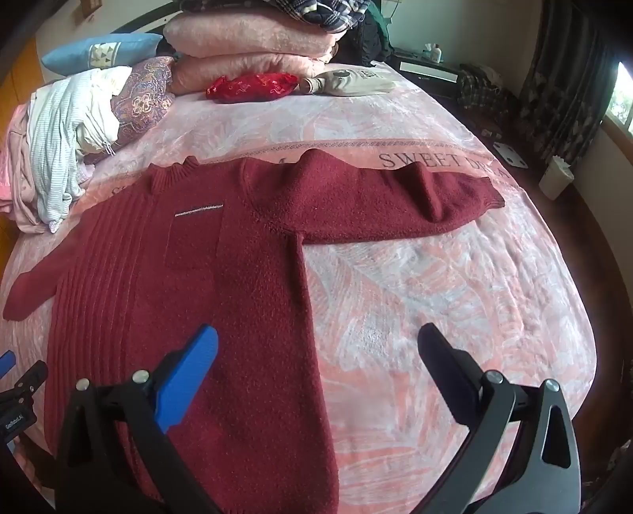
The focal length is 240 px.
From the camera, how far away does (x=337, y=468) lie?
16.7 cm

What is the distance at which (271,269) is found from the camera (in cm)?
27.8

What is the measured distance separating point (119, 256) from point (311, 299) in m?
0.31

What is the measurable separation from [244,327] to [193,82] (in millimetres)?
898

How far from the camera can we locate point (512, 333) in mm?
241

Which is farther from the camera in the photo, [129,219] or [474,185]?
[474,185]

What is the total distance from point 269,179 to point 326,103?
1.169ft

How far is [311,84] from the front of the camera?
556 millimetres

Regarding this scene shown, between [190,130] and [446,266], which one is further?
[190,130]

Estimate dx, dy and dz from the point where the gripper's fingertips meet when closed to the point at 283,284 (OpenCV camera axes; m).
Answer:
(-0.040, -0.009, 0.138)

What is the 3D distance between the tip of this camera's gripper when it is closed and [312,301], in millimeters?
139

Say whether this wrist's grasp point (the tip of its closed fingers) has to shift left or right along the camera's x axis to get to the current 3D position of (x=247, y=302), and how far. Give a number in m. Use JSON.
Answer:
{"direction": "left", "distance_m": 0.081}

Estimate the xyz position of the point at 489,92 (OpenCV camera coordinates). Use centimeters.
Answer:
(137.4, -134.6, 123.5)

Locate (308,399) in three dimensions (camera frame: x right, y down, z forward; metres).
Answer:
(-0.010, 0.134, 0.206)

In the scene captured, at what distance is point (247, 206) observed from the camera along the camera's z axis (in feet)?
1.07

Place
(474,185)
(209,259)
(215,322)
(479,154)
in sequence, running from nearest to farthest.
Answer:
1. (215,322)
2. (209,259)
3. (474,185)
4. (479,154)

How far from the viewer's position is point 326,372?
0.23 meters

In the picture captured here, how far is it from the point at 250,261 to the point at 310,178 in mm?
150

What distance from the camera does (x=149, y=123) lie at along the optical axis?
44.4cm

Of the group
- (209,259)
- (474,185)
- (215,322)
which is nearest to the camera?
(215,322)

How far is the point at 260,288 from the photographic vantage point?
26.6 cm

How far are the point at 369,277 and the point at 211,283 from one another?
0.19 metres

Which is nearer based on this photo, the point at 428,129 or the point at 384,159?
the point at 384,159

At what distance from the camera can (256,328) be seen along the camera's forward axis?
0.795 ft

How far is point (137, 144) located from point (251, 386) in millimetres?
692

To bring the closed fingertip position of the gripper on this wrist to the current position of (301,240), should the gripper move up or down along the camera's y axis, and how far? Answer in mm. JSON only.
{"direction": "up", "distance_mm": 59}

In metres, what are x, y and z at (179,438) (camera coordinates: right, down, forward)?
(-0.151, 0.193, 0.175)
